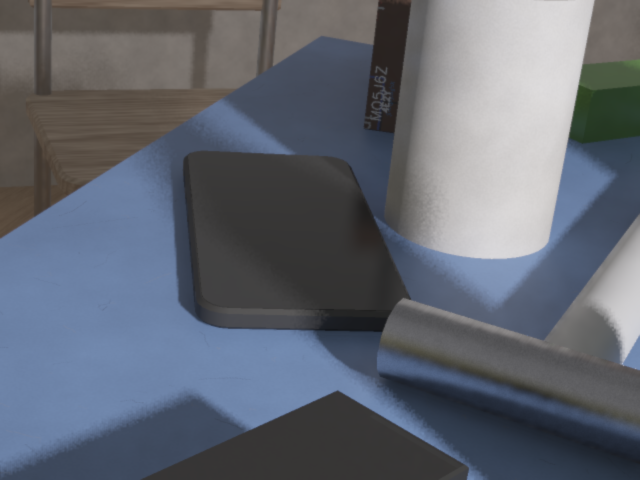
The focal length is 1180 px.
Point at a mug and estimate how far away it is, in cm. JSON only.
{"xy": [484, 123], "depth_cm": 45.7}
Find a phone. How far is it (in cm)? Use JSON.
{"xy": [285, 244], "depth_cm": 45.3}
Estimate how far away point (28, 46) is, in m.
2.636
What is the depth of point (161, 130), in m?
1.818
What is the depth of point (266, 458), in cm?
26.7
